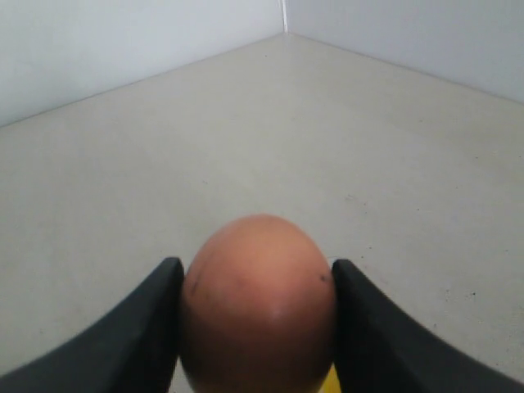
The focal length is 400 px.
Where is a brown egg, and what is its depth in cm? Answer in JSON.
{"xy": [257, 307], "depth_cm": 8.6}
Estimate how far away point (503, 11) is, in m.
0.34
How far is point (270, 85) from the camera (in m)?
0.48
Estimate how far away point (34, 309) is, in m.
0.25
